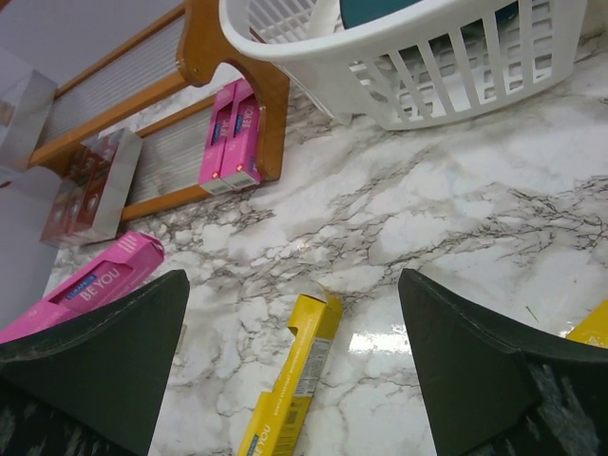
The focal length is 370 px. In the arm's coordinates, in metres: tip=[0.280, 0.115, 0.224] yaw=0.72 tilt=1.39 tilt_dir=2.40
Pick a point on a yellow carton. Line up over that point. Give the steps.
Yellow carton: pixel (277, 420)
Going straight down, the gripper lands at: (433, 353)
Offset right in the picture ~ -0.132 m
Offset up in the picture ~ -0.048 m
Picture right, in the arm's axes = (cos(yaw), sin(yaw)) = (cos(0.72), sin(0.72)) = (0.752, 0.659)
Picture up, in the arm's axes = (-sin(yaw), cos(yaw)) = (-0.659, 0.752)
Move = offset right * picture right + offset up * picture up = -0.132 * (0.752, 0.659) + (-0.048) * (-0.659, 0.752) = (-0.068, -0.123) m
Goal = tip + move = (0.280, 0.115) + (-0.068, -0.123) = (0.212, -0.008) m
Distance to move = sqrt((-0.068)**2 + (-0.123)**2) = 0.141 m
Already lined up (within 0.02 m)? 0.141 >= 0.02, so no
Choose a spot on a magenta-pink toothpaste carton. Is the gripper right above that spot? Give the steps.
Magenta-pink toothpaste carton: pixel (210, 180)
Going straight down, the gripper lands at: (433, 353)
Offset right in the picture ~ -0.218 m
Offset up in the picture ~ 0.217 m
Picture right, in the arm's axes = (cos(yaw), sin(yaw)) = (cos(0.72), sin(0.72)) = (0.752, 0.659)
Picture up, in the arm's axes = (-sin(yaw), cos(yaw)) = (-0.659, 0.752)
Move = offset right * picture right + offset up * picture up = -0.218 * (0.752, 0.659) + 0.217 * (-0.659, 0.752) = (-0.307, 0.020) m
Goal = tip + move = (0.280, 0.115) + (-0.307, 0.020) = (-0.027, 0.135) m
Distance to move = sqrt((-0.307)**2 + 0.020**2) = 0.308 m
Lined up (within 0.02 m)? 0.308 >= 0.02, so no
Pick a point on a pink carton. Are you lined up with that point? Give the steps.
Pink carton: pixel (239, 173)
Going straight down, the gripper lands at: (433, 353)
Offset right in the picture ~ -0.173 m
Offset up in the picture ~ 0.211 m
Picture right, in the arm's axes = (cos(yaw), sin(yaw)) = (cos(0.72), sin(0.72)) = (0.752, 0.659)
Picture up, in the arm's axes = (-sin(yaw), cos(yaw)) = (-0.659, 0.752)
Move = offset right * picture right + offset up * picture up = -0.173 * (0.752, 0.659) + 0.211 * (-0.659, 0.752) = (-0.269, 0.045) m
Goal = tip + move = (0.280, 0.115) + (-0.269, 0.045) = (0.011, 0.160) m
Distance to move = sqrt((-0.269)**2 + 0.045**2) = 0.273 m
Lined up (within 0.02 m)? 0.273 >= 0.02, so no
